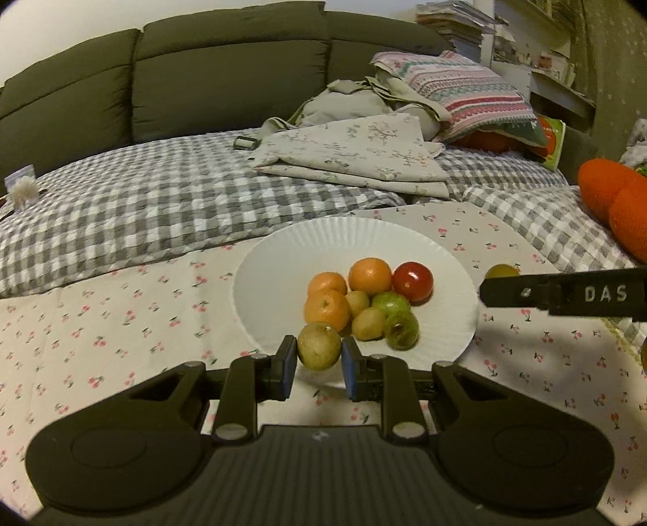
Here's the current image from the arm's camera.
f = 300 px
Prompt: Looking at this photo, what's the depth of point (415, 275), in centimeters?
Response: Looks like 25.5 cm.

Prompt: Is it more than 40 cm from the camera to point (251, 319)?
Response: No.

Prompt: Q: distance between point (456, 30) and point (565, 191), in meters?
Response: It comes to 0.885 m.

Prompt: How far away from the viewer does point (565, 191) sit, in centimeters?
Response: The camera is 43.2 cm from point (565, 191).

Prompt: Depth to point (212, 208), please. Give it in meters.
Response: Estimated at 0.362 m.

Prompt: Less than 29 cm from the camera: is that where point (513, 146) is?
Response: No.

